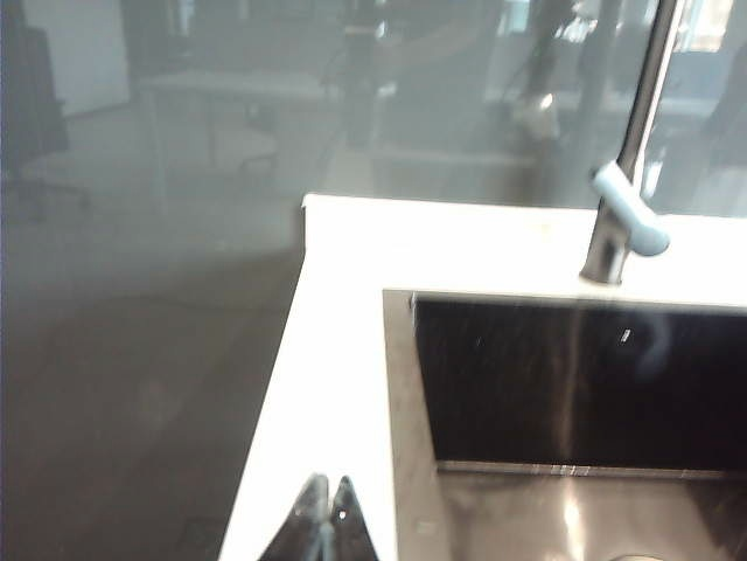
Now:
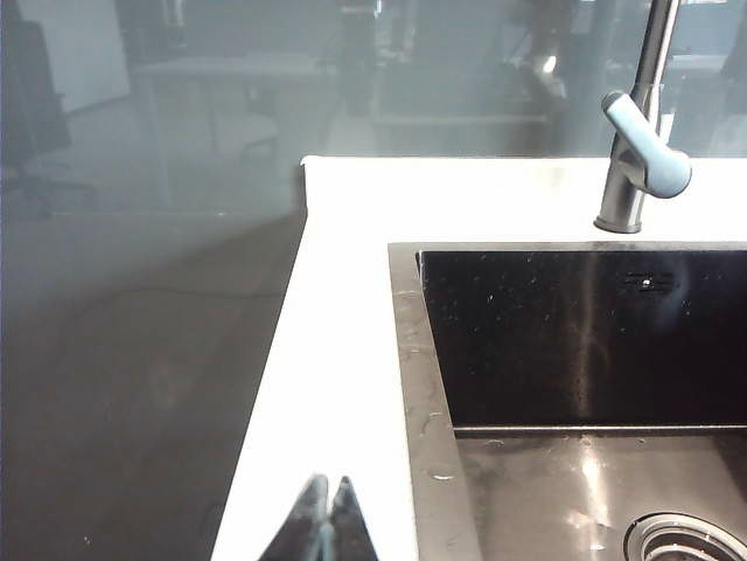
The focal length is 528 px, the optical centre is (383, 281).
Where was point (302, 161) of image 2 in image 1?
[303, 203]
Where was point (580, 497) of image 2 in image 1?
[557, 536]
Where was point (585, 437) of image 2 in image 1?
[564, 478]
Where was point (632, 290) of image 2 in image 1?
[613, 340]
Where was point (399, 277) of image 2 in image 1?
[392, 323]
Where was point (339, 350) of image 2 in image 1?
[332, 396]
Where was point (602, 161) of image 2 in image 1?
[590, 214]
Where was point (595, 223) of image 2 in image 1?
[579, 275]
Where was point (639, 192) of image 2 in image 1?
[622, 248]
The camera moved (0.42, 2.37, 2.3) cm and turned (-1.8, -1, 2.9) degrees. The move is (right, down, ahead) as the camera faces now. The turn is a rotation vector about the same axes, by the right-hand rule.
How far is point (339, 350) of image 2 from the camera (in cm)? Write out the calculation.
Same point in image 1: (332, 396)
Lens distortion: small
Corrected for the turn = (332, 396) rotated by (1.8, 1, -2.9) degrees = (347, 381)
Parallax in y = 381 − 350 = 31 px
Pixels from centre = 381 − 281 = 100 px
Depth = (focal length × move down − pixels from centre × move ahead) ÷ parallax = (528 × 2.37 − 100 × 2.3) ÷ 31 = (1251.36 − 230) ÷ 31 = 1021.36 ÷ 31 = 32.9 cm
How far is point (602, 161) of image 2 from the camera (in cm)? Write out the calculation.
Same point in image 1: (590, 214)
Lens distortion: small
Corrected for the turn = (590, 214) rotated by (1.8, 1, -2.9) degrees = (598, 186)
Parallax in y = 186 − 161 = 25 px
Pixels from centre = 186 − 281 = -95 px
Depth = (focal length × move down − pixels from centre × move ahead) ÷ parallax = (528 × 2.37 − (-95) × 2.3) ÷ 25 = (1251.36 − (-218.5)) ÷ 25 = 1469.86 ÷ 25 = 58.8 cm
